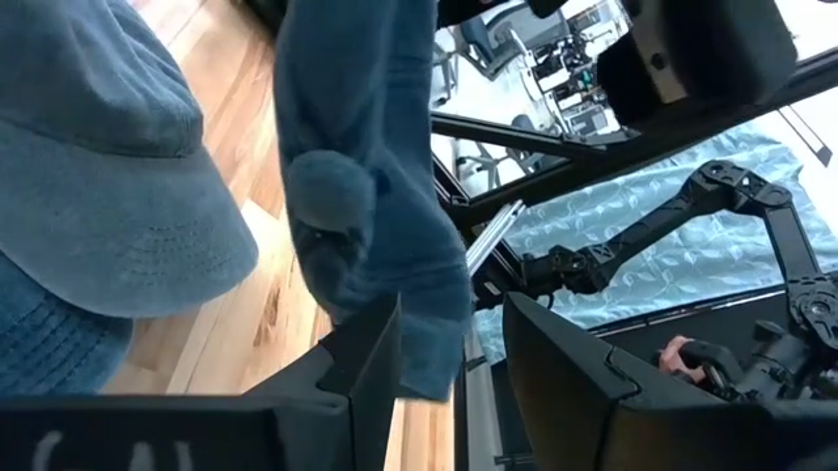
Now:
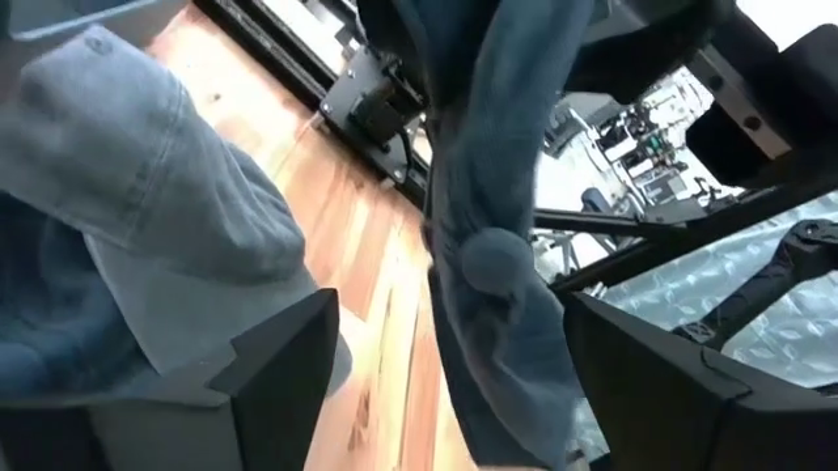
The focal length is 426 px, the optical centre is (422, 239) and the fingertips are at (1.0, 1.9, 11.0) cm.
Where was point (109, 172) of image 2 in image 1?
out of view
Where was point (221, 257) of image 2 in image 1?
[86, 115]
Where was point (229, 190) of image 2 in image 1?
[92, 34]
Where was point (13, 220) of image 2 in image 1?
out of view
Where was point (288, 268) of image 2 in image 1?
[181, 144]
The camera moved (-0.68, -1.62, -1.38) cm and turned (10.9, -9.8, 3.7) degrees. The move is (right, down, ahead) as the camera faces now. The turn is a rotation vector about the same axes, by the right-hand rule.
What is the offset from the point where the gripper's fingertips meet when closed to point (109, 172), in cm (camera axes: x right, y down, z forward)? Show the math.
Same point in image 1: out of view, so can't triangulate
Depth ~ 17.5 cm
Right of the camera ~ -13.1 cm
Down from the camera ~ -2.8 cm
Offset = (right, down, depth) - fingertips = (-13.1, -2.8, 17.5) - (1.0, 1.9, 11.0) = (-14.1, -4.7, 6.5) cm
Between the fingers? no
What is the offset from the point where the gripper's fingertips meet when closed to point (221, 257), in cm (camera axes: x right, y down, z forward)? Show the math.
Same point in image 1: (86, 115)
Lens distortion: small
Without the rotation = (86, 115) rotated by (-10.9, 9.8, -3.7) degrees = (195, 224)
Shift in y = 224 - 257 = -33 px
Pixels from centre = 224 - 239 = -15 px
Depth = (focal length * move down - pixels from centre * move ahead) / shift = (426 * (-1.62) - (-15) * (-1.38)) / (-33) = (-690.12 - 20.7) / (-33) = -710.82 / (-33) = 21.5 cm
Right of the camera = (x - centre x) * depth / focal length = (221 - 422) * 21.5 / 426 = -10.1 cm
Down from the camera = (y - centre y) * depth / focal length = (257 - 239) * 21.5 / 426 = 0.9 cm
Offset = (right, down, depth) - fingertips = (-10.1, 0.9, 21.5) - (1.0, 1.9, 11.0) = (-11.1, -1.0, 10.5) cm
Between the fingers? no
